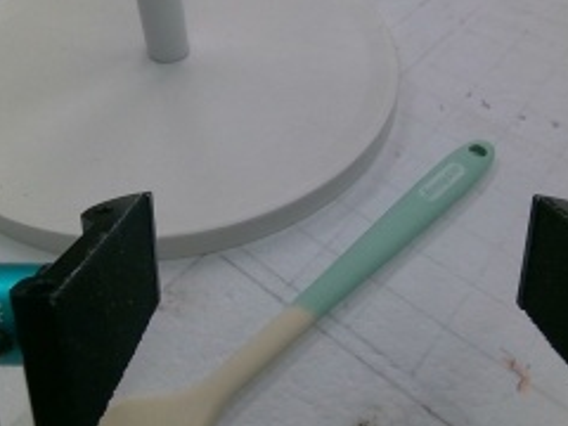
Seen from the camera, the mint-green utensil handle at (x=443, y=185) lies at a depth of 192 mm.
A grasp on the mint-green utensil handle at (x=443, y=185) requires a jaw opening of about 13 mm.
